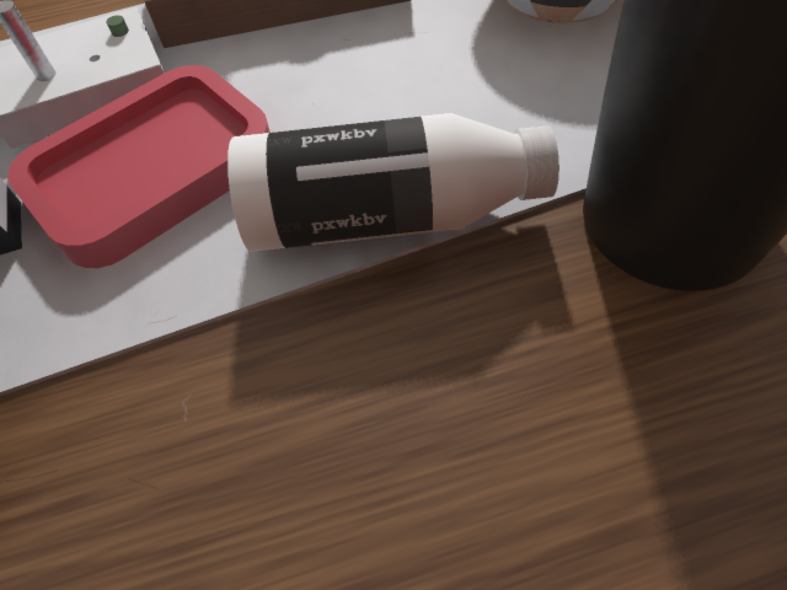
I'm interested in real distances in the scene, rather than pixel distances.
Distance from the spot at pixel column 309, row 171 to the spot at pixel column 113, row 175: 5 inches
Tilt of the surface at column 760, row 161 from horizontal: 87°
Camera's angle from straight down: 33°
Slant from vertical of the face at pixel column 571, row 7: 31°
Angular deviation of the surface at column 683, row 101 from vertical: 3°
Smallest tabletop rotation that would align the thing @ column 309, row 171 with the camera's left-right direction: 5°
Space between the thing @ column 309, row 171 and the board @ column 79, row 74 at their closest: 4 inches
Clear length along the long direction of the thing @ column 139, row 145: 4 inches
